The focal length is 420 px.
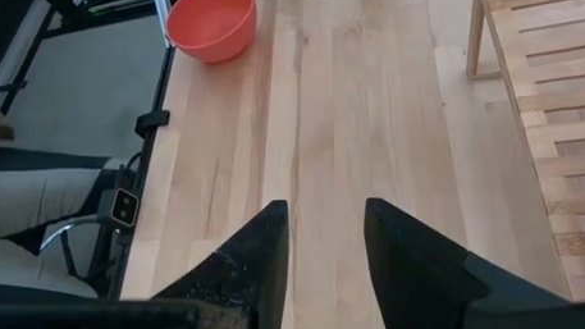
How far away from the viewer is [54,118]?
2.056 m

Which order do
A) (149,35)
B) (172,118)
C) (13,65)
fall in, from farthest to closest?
1. (13,65)
2. (149,35)
3. (172,118)

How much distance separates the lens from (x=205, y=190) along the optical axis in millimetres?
565

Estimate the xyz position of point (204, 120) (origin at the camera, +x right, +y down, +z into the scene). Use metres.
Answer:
(-0.135, -0.067, 0.622)

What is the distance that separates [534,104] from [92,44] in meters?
2.446

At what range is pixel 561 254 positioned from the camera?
0.262m

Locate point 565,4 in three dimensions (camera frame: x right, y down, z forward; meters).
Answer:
(0.228, -0.134, 0.340)

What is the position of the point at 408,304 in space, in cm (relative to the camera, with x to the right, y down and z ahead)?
(2.2, 2.6, 7.9)

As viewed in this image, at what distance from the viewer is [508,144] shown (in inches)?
18.63

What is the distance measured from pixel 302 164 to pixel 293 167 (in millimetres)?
12

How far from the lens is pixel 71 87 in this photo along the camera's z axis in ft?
7.012

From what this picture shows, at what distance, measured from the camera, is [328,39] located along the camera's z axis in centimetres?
62.5

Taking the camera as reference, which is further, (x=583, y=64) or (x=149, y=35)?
(x=149, y=35)

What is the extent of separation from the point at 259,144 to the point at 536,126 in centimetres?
35.4

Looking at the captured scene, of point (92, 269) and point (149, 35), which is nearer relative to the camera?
point (92, 269)

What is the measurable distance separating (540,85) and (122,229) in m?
0.506

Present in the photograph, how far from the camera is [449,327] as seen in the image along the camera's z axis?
0.064 metres

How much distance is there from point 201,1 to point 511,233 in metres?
0.554

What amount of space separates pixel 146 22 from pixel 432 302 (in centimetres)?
243.9

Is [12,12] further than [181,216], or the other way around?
[12,12]

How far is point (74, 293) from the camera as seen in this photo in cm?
85.4

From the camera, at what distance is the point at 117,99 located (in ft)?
6.498

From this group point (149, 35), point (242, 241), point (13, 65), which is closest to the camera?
point (242, 241)
